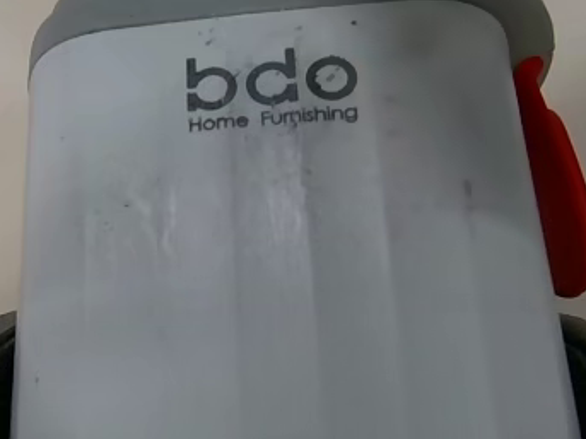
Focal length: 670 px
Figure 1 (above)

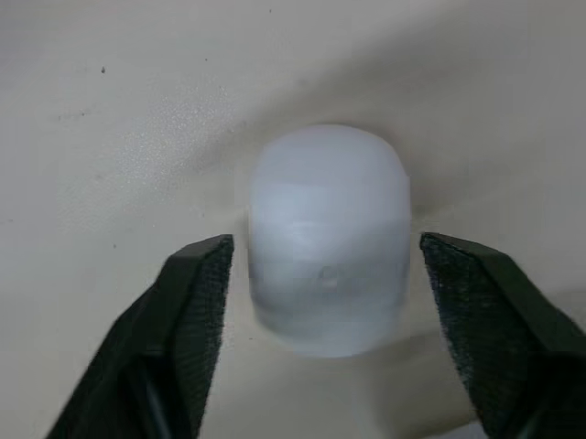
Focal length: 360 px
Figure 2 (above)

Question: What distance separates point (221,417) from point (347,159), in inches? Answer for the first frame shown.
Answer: about 1.2 inches

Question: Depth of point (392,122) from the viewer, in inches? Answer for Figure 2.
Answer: about 4.0 inches

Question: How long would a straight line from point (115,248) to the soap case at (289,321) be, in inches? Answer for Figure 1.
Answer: about 0.8 inches

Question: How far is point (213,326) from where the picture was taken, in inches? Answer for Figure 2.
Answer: about 3.2 inches

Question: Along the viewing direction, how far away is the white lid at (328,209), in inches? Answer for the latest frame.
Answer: about 3.2 inches

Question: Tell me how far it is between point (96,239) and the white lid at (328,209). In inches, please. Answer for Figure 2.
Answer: about 3.2 inches

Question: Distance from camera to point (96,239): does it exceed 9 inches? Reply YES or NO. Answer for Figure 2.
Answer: NO

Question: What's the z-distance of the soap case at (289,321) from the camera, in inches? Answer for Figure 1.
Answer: about 2.6 inches

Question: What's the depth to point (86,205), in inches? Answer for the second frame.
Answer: about 4.5 inches

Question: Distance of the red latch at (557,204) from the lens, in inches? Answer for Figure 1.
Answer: about 3.7 inches

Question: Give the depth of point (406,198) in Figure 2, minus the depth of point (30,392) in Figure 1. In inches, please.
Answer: 0.9 inches

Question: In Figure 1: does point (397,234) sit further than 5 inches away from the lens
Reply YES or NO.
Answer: NO

